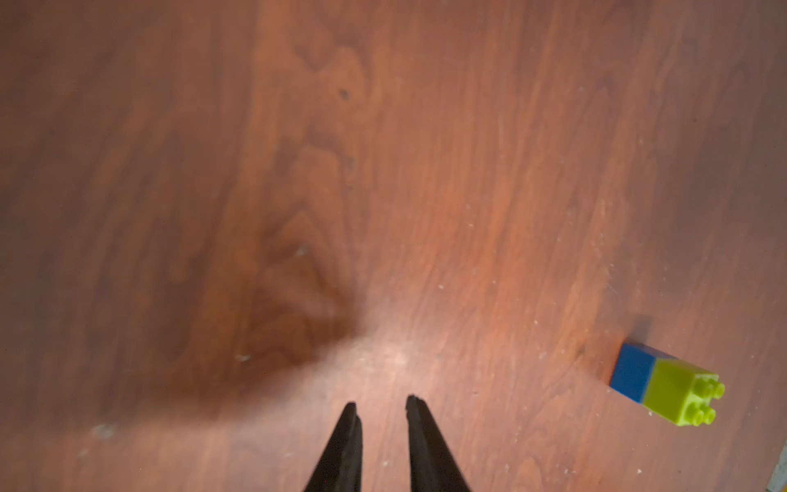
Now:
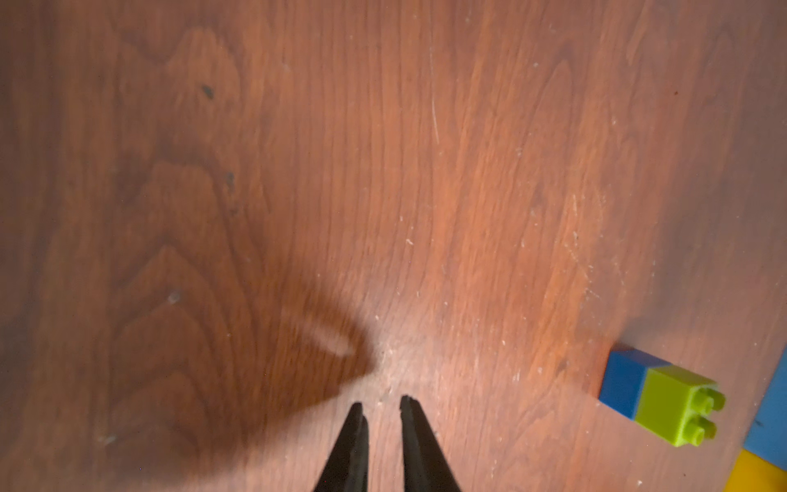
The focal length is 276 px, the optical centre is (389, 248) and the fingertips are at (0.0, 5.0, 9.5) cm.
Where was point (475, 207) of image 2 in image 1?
[524, 203]
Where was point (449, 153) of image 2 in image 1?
[508, 156]
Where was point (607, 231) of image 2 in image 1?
[628, 235]
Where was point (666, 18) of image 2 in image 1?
[690, 56]
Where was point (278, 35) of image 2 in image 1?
[396, 55]
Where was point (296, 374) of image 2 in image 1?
[378, 325]
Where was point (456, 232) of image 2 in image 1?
[507, 222]
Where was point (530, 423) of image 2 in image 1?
[551, 398]
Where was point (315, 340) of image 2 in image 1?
[394, 299]
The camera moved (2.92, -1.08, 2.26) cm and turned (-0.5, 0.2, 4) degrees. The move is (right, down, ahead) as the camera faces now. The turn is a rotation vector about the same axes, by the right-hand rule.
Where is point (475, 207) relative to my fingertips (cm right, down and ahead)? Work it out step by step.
Same point in image 1: (524, 203)
Lens distortion: small
Without the rotation = (524, 203) rotated by (0.5, -0.2, -4) degrees = (519, 191)
Parallax in x = 519 - 475 = 44 px
Pixels from centre = 519 - 389 = 130 px
Depth = (focal length * move right - pixels from centre * move ahead) / parallax = (276 * 2.92 - 130 * 2.26) / 44 = (805.92 - 293.8) / 44 = 512.12 / 44 = 11.6 cm
Right of the camera = (x - centre x) * depth / focal length = (475 - 389) * 11.6 / 276 = 3.6 cm
Down from the camera = (y - centre y) * depth / focal length = (207 - 248) * 11.6 / 276 = -1.7 cm
Offset = (right, down, depth) - fingertips = (3.6, -1.7, 11.6) - (0.0, 5.0, 9.5) = (3.6, -6.7, 2.1) cm
Between the fingers? no
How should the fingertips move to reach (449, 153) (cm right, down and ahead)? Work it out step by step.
Same point in image 1: (508, 156)
Lens distortion: small
Without the rotation = (508, 156) rotated by (0.5, -0.2, -4) degrees = (500, 145)
Parallax in x = 500 - 449 = 51 px
Pixels from centre = 500 - 389 = 111 px
Depth = (focal length * move right - pixels from centre * move ahead) / parallax = (276 * 2.92 - 111 * 2.26) / 51 = (805.92 - 250.86) / 51 = 555.06 / 51 = 10.9 cm
Right of the camera ~ 2.4 cm
Down from the camera ~ -3.5 cm
Offset = (right, down, depth) - fingertips = (2.4, -3.5, 10.9) - (0.0, 5.0, 9.5) = (2.4, -8.5, 1.4) cm
Between the fingers? no
